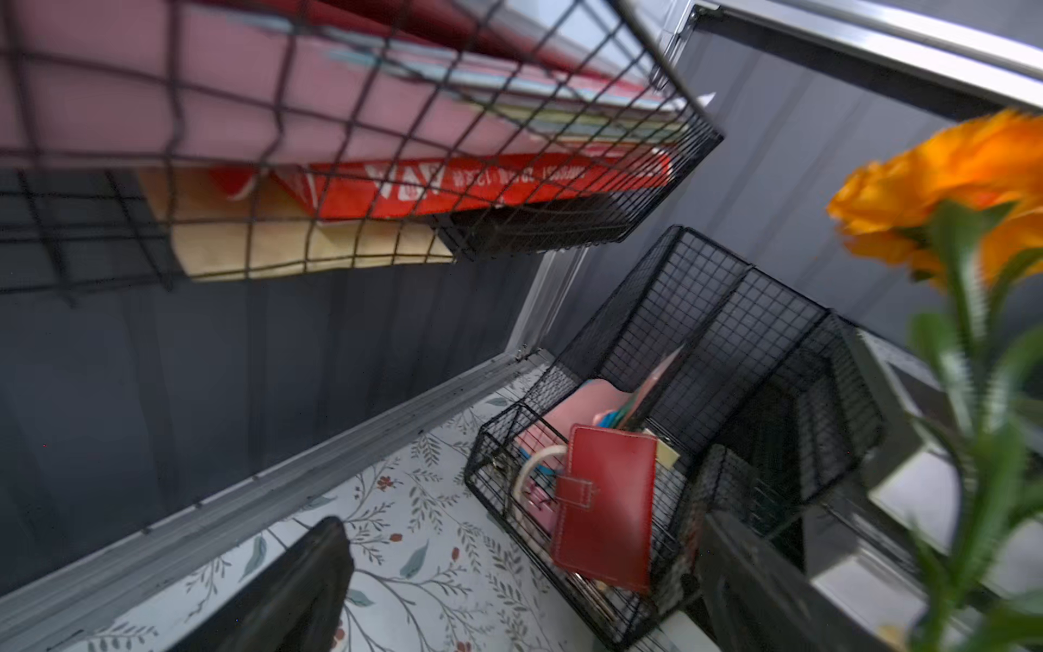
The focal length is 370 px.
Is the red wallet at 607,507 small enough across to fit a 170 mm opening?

Yes.

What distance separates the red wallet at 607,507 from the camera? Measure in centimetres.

It's roughly 28.6 cm from the lens.

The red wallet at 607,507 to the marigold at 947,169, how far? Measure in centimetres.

That's roughly 25.7 cm.

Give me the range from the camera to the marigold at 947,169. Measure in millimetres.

Roughly 129 mm.

